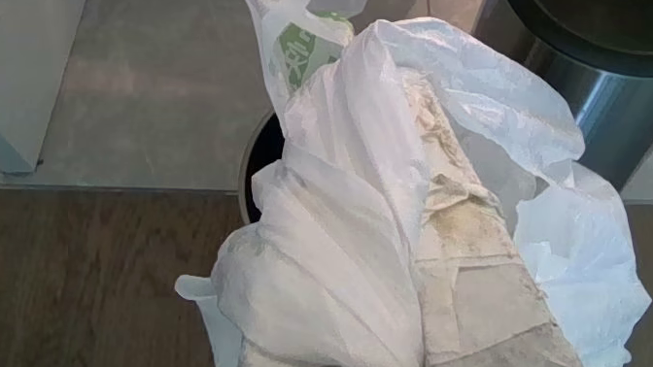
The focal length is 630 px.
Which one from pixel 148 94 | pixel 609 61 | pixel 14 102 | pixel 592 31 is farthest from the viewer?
pixel 148 94

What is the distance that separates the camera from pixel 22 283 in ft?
2.445

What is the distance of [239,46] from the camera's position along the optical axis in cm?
89.3

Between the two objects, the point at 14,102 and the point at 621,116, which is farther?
the point at 14,102

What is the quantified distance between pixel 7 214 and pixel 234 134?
11.79 inches

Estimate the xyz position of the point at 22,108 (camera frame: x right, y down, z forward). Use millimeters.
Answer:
(-377, -93, 764)

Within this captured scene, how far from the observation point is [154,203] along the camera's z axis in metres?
0.789

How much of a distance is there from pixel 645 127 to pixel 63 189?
669 millimetres

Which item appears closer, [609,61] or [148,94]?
[609,61]

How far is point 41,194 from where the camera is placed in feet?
2.609

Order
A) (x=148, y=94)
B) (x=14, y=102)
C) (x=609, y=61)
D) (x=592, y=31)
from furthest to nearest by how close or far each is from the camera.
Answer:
(x=148, y=94) → (x=14, y=102) → (x=592, y=31) → (x=609, y=61)

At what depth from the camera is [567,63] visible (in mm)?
513

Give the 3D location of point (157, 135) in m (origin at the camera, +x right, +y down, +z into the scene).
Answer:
(-0.226, -0.065, 0.830)

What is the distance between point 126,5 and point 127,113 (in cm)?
19.6

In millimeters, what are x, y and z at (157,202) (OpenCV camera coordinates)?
(-213, 23, 789)

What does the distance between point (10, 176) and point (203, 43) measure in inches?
12.39

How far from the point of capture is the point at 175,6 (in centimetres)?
92.8

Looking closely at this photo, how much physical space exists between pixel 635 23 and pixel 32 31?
69.9 cm

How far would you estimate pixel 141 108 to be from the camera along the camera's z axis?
0.849 metres

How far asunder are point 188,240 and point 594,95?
48.2 centimetres

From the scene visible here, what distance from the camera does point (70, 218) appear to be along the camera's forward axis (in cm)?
78.1

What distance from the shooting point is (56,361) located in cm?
70.7

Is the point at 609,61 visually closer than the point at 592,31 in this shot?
Yes
